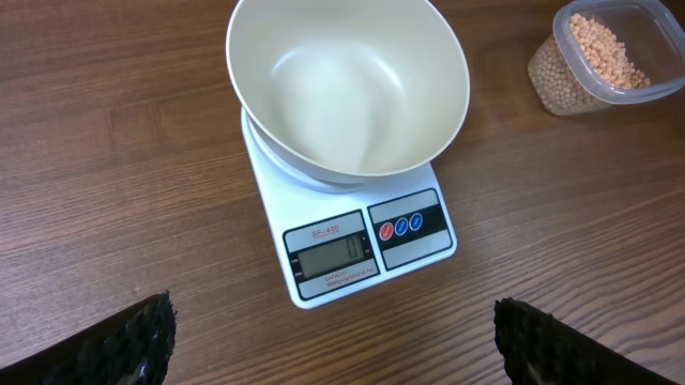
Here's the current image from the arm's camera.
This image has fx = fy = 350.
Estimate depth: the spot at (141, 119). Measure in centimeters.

28.9cm

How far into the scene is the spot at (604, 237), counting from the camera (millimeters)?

363mm

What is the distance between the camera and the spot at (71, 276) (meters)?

0.245m

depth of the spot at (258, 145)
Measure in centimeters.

27.7cm

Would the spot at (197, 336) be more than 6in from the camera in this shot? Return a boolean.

true

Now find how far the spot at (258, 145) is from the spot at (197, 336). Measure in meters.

0.150m

